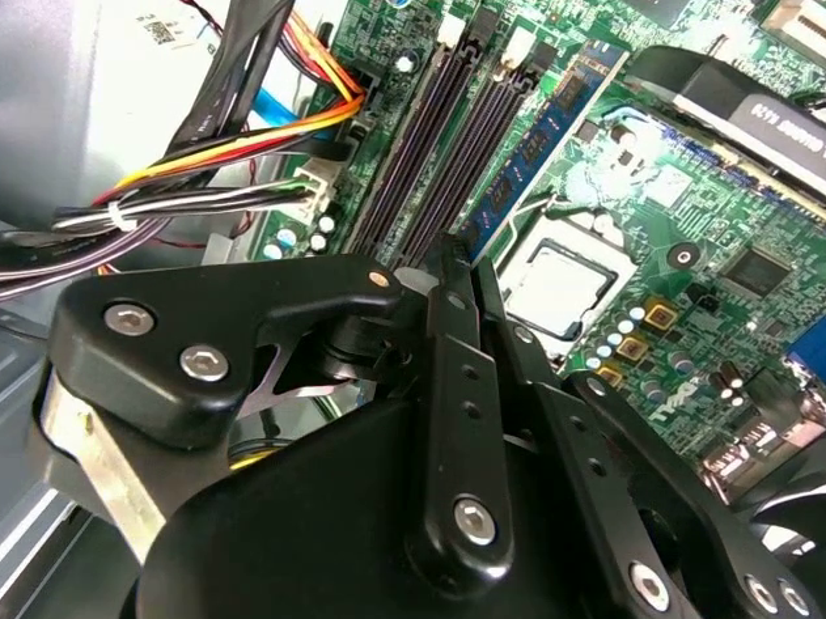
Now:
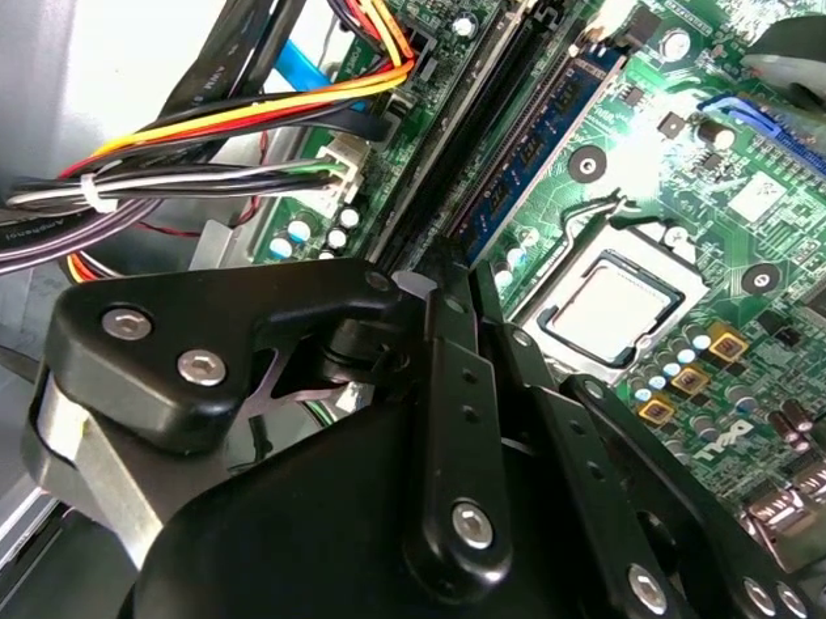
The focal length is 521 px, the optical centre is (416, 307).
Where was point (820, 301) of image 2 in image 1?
[736, 272]
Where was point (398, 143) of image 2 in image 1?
[363, 159]
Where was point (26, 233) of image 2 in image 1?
[68, 250]
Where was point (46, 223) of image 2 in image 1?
[83, 241]
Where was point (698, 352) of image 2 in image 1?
[637, 323]
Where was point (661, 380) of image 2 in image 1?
[607, 349]
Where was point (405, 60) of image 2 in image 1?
[355, 96]
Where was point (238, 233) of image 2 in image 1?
[238, 242]
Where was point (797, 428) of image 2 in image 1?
[731, 385]
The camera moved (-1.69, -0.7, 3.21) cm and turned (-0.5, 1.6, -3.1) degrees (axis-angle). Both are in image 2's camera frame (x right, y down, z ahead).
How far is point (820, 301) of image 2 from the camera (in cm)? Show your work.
In image 1: (736, 272)
Lens distortion: small
Corrected for the turn = (736, 272) rotated by (0.5, -1.6, 3.1) degrees = (718, 285)
Disparity in x = 718 - 820 = -102 px
Pixels from centre = 718 - 416 = 302 px
Depth = (focal length * move right - pixels from centre * move ahead) / disparity = (521 * (-1.69) - 302 * 3.21) / (-102) = (-880.49 - 969.42) / (-102) = -1849.91 / (-102) = 18.1 cm
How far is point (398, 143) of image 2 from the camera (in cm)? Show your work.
In image 1: (363, 159)
Lens distortion: small
Corrected for the turn = (363, 159) rotated by (0.5, -1.6, 3.1) degrees = (356, 151)
Disparity in x = 356 - 398 = -42 px
Pixels from centre = 356 - 416 = -60 px
Depth = (focal length * move right - pixels from centre * move ahead) / disparity = (521 * (-1.69) - (-60) * 3.21) / (-42) = (-880.49 - (-192.6)) / (-42) = -687.89 / (-42) = 16.4 cm
